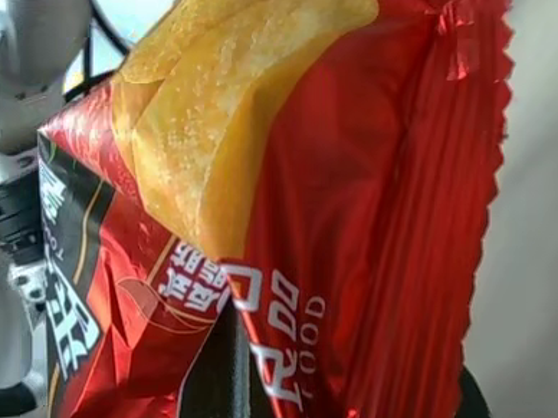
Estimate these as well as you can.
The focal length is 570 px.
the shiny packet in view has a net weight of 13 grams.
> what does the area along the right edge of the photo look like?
it's a plain, pale greyish surface that's out of focus.
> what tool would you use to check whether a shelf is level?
a spirit level
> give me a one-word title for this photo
snack
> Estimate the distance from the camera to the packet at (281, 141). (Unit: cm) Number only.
6.1
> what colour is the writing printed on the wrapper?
mostly white
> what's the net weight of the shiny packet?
the packet's net weight is 13 grams.
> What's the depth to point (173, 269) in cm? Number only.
8.7
